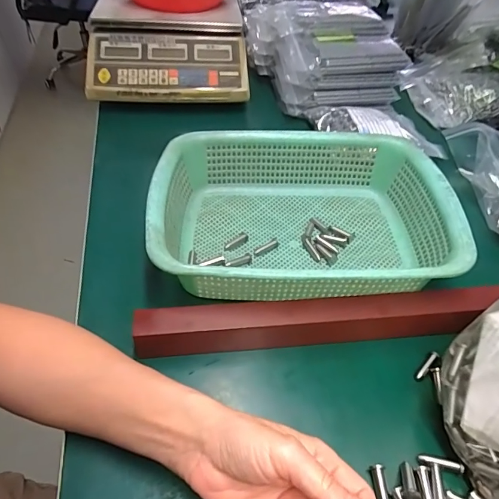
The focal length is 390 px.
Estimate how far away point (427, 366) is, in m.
0.344
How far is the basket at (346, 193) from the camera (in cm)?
42.2
